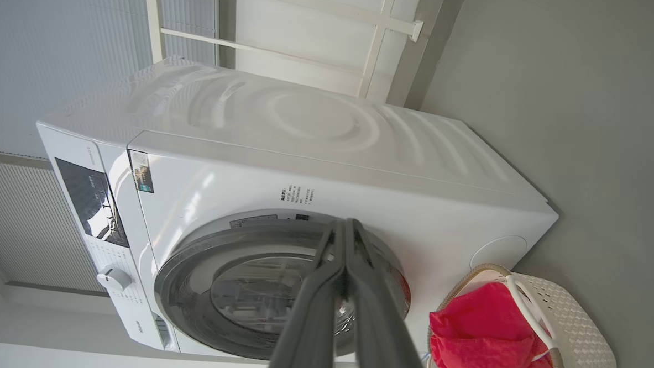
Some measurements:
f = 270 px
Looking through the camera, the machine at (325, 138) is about 53.0 cm away.
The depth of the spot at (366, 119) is 67.8 cm.
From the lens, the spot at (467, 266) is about 52.6 cm away.
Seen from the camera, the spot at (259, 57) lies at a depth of 136.0 cm.
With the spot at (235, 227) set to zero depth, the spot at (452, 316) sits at 6.8 cm.
